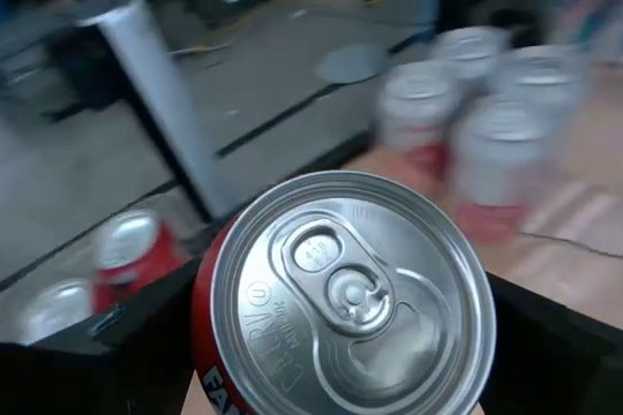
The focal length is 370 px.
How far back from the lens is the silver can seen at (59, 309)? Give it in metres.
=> 0.259m
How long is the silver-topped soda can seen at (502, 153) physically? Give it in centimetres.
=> 12.1cm
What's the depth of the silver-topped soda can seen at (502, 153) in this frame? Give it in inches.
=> 10.4in
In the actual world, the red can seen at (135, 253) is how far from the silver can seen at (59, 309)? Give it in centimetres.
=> 6.3cm
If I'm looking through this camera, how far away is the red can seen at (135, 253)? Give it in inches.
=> 11.2in
